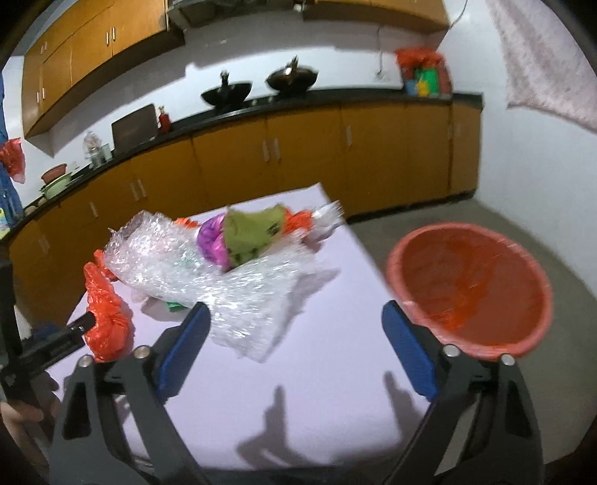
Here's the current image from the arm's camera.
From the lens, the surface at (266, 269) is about 0.246 m away.
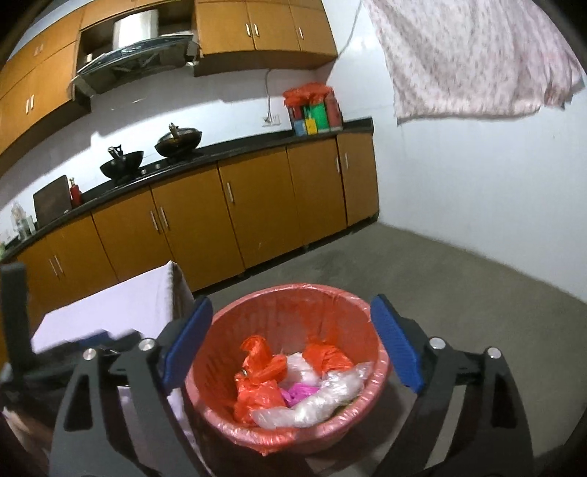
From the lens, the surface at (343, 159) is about 1.427 m away.
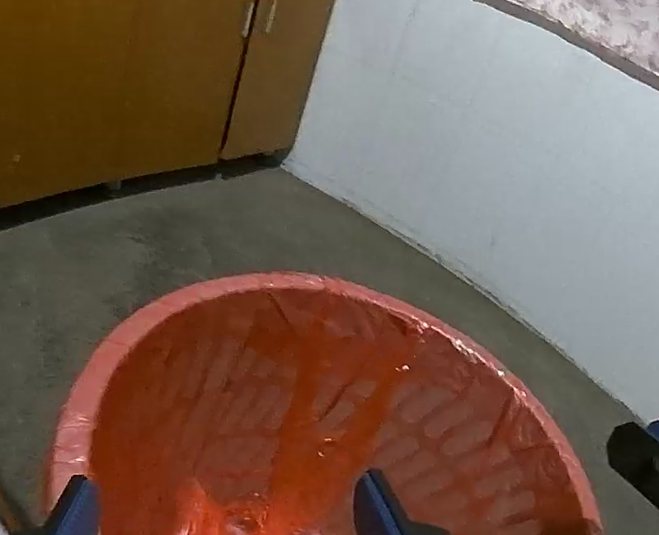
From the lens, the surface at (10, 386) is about 0.715 m away.
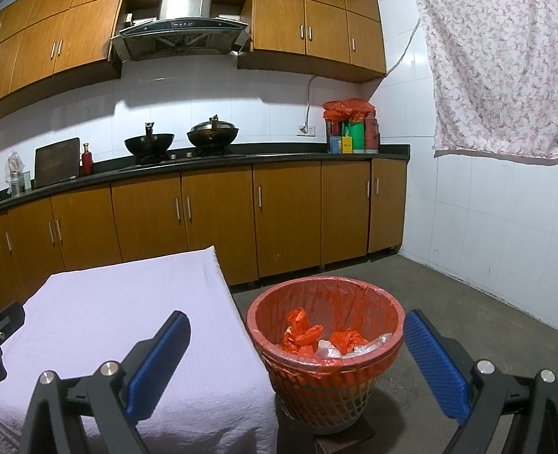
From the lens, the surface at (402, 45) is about 1.468 m away.
